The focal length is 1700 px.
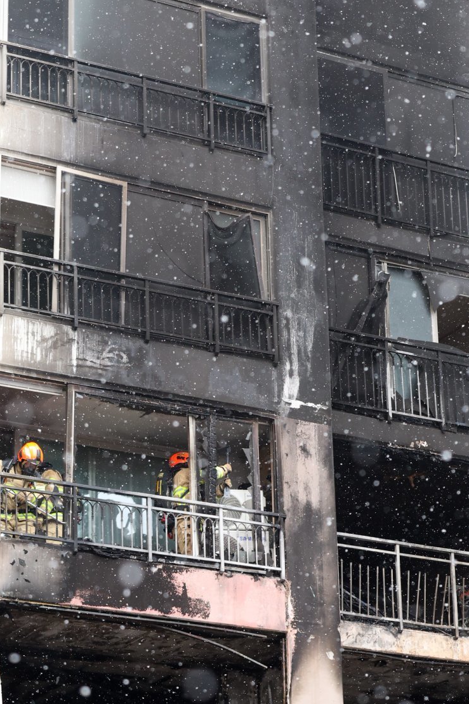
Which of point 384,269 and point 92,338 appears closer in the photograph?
point 92,338

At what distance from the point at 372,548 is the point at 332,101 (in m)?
7.79

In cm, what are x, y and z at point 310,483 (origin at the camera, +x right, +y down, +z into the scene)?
(105, 183, 2362)

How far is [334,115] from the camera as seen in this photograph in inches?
1100

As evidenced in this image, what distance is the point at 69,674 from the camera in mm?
24457

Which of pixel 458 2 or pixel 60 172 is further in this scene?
pixel 458 2

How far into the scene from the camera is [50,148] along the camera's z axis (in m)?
23.6

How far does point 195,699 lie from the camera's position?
2455 centimetres

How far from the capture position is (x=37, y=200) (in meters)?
23.4

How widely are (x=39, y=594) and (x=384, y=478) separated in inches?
304

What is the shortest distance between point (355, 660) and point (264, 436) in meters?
3.46

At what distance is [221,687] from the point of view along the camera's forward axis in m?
23.6

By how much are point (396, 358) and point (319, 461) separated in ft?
10.5

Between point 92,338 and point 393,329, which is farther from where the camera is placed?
point 393,329

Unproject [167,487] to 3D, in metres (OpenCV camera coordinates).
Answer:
(-0.93, 1.86, 23.41)

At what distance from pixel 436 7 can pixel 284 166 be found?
5663 millimetres

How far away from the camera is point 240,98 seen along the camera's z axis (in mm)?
25415

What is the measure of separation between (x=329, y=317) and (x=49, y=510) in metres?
6.22

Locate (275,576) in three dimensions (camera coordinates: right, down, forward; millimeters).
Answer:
(554, 3014, 22752)

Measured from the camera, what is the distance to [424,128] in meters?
28.5

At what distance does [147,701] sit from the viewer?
82.6 feet
